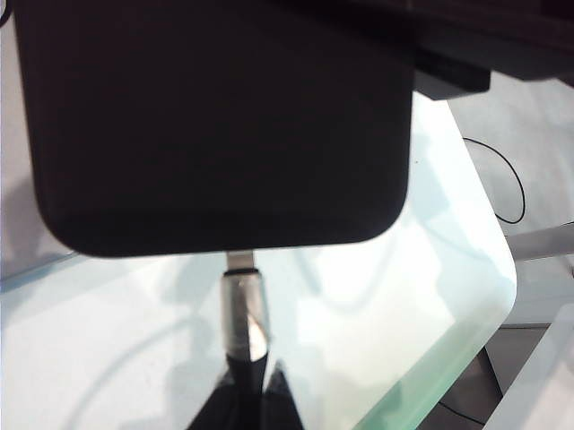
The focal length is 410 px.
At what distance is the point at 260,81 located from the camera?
0.257 ft

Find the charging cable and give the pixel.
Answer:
(244, 309)

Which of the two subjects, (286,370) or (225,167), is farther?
(286,370)

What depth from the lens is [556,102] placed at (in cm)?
235.1

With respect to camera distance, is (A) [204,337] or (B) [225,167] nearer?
(B) [225,167]

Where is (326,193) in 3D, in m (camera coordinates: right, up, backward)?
(0.007, 0.005, -0.087)

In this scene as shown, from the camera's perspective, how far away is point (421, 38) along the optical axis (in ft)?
0.276

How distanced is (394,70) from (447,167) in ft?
1.023

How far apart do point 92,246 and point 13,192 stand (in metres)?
0.109

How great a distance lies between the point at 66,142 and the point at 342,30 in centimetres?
5.5

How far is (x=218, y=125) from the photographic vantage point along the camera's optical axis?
7.8 cm

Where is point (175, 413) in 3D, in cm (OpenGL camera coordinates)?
(-5.6, -9.3, -19.3)

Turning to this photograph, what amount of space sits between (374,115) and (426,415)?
11.20 inches

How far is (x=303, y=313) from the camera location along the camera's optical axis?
24.9 cm

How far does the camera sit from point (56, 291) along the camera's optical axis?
0.176 metres

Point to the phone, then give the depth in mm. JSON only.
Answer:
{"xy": [215, 125], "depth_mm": 78}

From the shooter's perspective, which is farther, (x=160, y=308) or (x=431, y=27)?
(x=160, y=308)

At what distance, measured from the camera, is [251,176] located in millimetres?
82

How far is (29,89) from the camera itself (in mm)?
69
